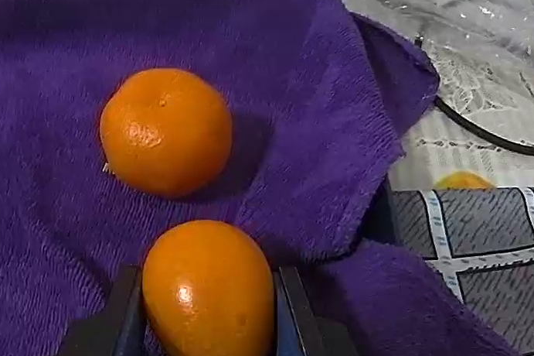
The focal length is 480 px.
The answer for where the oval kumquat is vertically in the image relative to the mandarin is down.
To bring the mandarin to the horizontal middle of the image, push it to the right.
